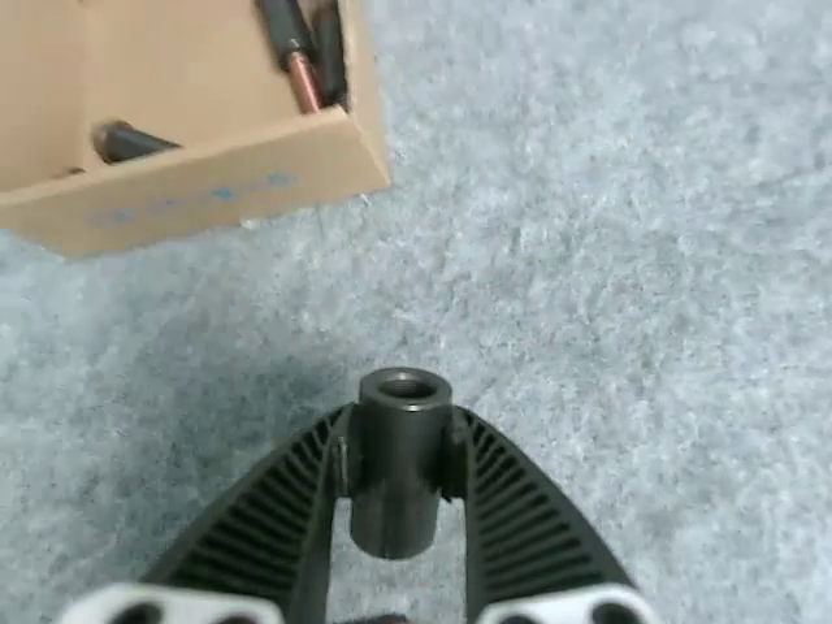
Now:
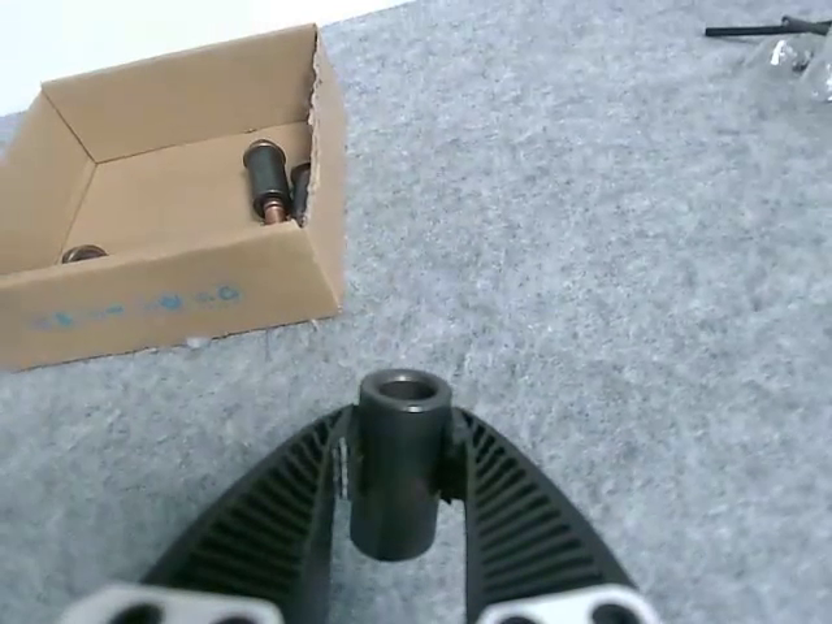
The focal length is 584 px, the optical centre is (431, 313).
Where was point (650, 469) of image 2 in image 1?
[699, 340]
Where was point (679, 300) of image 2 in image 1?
[738, 160]
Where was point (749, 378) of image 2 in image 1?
[802, 246]
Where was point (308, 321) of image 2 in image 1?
[358, 196]
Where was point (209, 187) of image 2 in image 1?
[220, 33]
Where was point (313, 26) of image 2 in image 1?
out of view
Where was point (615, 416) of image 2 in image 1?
[668, 289]
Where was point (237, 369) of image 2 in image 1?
[296, 251]
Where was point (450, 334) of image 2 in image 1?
[503, 207]
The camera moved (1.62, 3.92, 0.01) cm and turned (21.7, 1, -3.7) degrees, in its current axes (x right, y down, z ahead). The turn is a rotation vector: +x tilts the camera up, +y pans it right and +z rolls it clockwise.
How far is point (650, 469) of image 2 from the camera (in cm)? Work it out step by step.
Same point in image 1: (699, 340)
Lens distortion: small
With the camera's turn undone = (699, 340) rotated by (-21.7, -1, 3.7) degrees = (703, 595)
Parallax in y = 595 − 469 = 126 px
Pixels from centre = 595 − 313 = 282 px
Depth = (focal length × move down − pixels from centre × move ahead) ÷ parallax = (584 × 3.92 − 282 × 0.01) ÷ 126 = (2289.28 − 2.82) ÷ 126 = 2286.46 ÷ 126 = 18.1 cm
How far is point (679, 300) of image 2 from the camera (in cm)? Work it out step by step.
Same point in image 1: (738, 160)
Lens distortion: small
With the camera's turn undone = (738, 160) rotated by (-21.7, -1, 3.7) degrees = (721, 404)
Parallax in y = 404 − 300 = 104 px
Pixels from centre = 404 − 313 = 91 px
Depth = (focal length × move down − pixels from centre × move ahead) ÷ parallax = (584 × 3.92 − 91 × 0.01) ÷ 104 = (2289.28 − 0.91) ÷ 104 = 2288.37 ÷ 104 = 22.0 cm
